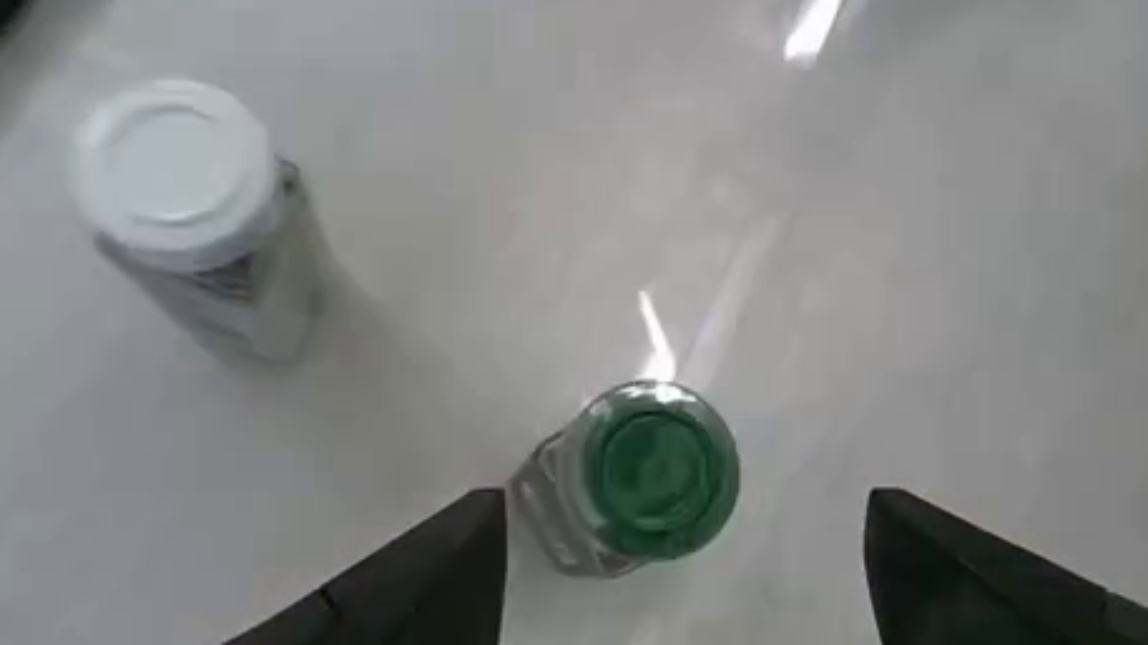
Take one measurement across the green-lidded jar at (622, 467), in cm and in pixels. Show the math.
True size ≈ 4.1 cm
Edge pixels: (583, 410), (682, 555)
Apparent size = √((682 - 583)² + (555 - 410)²) = 176 px
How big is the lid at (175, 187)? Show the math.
True size ≈ 4.4 cm
Edge pixels: (175, 81), (175, 269)
Apparent size = 269 - 81 = 188 px
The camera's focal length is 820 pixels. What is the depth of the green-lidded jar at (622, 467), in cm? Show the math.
Depth = focal length · true size / apparent size = 820 · 4.1 / 176 = 19.1 cm
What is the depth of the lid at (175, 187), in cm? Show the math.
Depth = focal length · true size / apparent size = 820 · 4.4 / 188 = 19.2 cm
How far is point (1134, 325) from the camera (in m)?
0.368
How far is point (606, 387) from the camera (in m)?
0.311
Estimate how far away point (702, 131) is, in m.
0.340
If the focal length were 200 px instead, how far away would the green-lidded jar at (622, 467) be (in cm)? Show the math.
Depth = focal length · true size / apparent size = 200 · 4.1 / 176 = 4.7 cm
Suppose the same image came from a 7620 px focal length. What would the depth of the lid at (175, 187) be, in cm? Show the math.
Depth = focal length · true size / apparent size = 7620 · 4.4 / 188 = 178.3 cm
